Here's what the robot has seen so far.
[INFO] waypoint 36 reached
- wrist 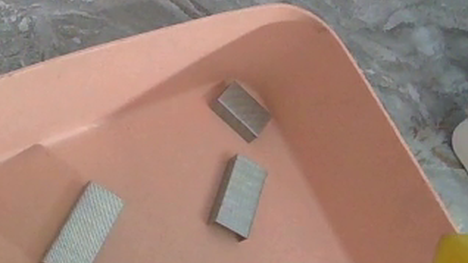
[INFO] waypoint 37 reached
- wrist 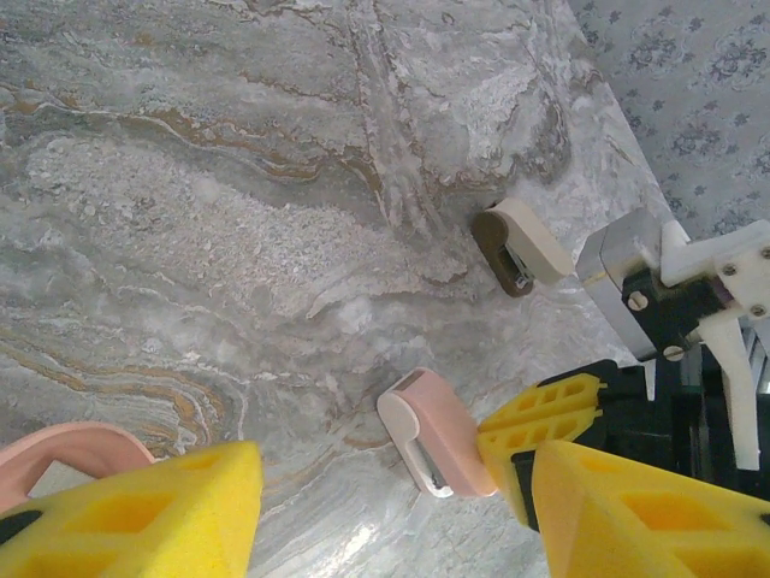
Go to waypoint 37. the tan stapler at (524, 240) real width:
4.3 cm
